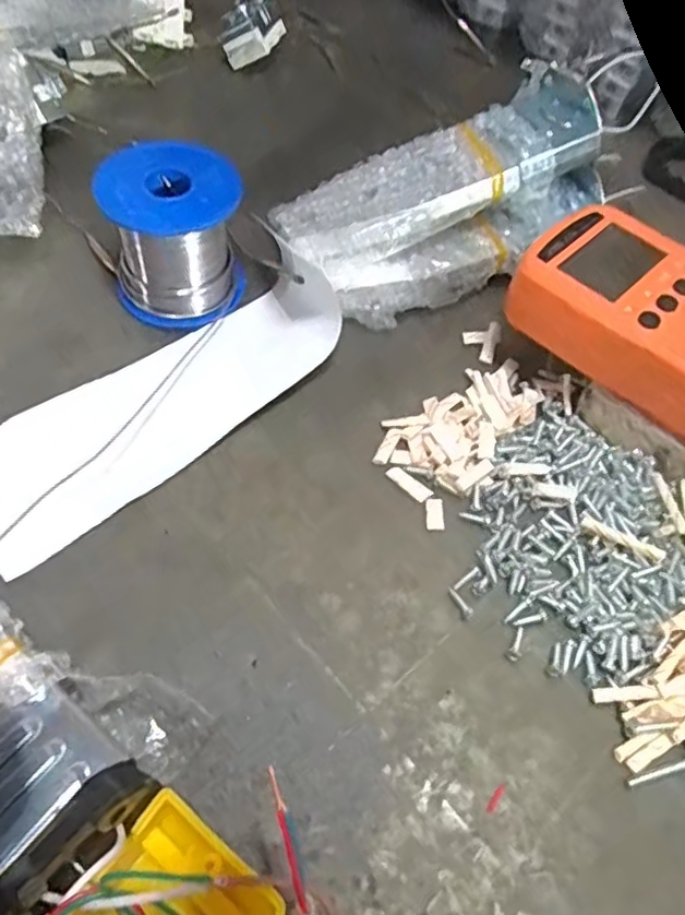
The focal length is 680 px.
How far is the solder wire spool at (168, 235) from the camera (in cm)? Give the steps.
Opposite edges: (168, 141), (168, 328)
Real size ≈ 8.9 cm
Apparent size = 328 − 141 = 187 px
Distance from the camera = focal length × real size / apparent size = 680 × 8.9 / 187 = 32.4 cm
